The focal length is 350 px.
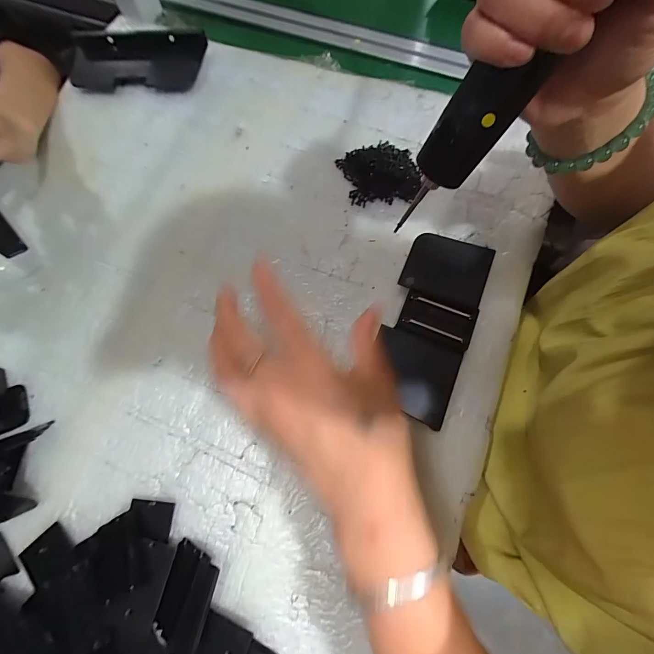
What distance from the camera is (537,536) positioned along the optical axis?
0.771 feet

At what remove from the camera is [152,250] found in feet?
1.163

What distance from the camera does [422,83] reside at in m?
0.408

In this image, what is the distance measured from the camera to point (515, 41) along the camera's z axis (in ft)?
0.489

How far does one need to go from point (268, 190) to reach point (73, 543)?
354 millimetres

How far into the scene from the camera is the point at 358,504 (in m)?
0.171

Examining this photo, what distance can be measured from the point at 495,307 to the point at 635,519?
0.625ft

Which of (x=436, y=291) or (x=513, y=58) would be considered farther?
(x=436, y=291)

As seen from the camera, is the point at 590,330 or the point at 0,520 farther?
the point at 0,520

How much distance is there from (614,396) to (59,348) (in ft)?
1.391

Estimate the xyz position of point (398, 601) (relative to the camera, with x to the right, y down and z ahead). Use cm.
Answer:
(3.3, 12.7, 16.3)

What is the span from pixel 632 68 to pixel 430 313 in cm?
18.0

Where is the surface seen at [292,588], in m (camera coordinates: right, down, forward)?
(-0.026, 0.193, 0.259)

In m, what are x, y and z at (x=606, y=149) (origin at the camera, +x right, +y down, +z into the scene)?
(0.176, -0.111, 0.221)

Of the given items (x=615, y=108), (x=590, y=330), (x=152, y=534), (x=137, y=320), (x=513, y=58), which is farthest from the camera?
(x=137, y=320)

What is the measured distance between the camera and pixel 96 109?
416 mm

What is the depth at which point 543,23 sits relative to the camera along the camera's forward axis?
0.140 metres

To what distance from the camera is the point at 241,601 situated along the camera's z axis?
10.14 inches

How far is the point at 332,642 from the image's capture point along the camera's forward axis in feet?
0.812

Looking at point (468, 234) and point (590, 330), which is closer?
point (590, 330)

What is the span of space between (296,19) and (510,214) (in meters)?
0.373

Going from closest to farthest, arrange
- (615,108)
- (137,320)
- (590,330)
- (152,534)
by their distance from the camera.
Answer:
(615,108) < (590,330) < (152,534) < (137,320)

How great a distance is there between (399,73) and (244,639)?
572mm
